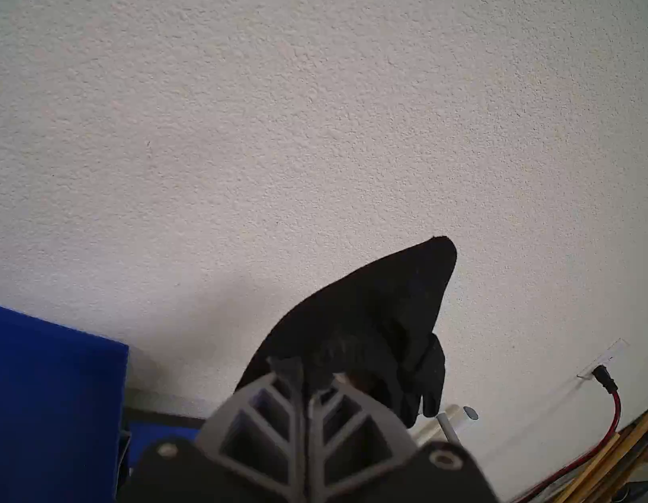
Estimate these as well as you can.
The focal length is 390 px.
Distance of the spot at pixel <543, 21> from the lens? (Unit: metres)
0.283m from the camera.
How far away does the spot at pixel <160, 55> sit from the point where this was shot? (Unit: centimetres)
Looks like 23.0cm.
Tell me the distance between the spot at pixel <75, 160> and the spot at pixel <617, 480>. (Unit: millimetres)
I get 1962mm.
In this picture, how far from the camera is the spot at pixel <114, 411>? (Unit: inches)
Depth: 12.0in.
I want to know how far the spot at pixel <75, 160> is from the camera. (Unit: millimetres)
The depth is 250mm.
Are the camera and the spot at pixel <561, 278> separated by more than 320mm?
yep
